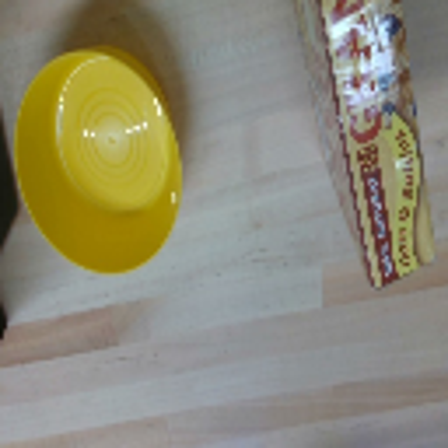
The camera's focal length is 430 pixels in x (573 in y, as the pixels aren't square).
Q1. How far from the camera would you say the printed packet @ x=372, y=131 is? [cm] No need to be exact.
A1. I'd say 22 cm.

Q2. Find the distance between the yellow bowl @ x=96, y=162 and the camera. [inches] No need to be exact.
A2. Depth: 14 in.

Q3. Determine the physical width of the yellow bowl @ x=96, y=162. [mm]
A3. 122 mm wide.

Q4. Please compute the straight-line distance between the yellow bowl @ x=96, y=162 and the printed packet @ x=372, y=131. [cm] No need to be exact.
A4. Approximately 22 cm.

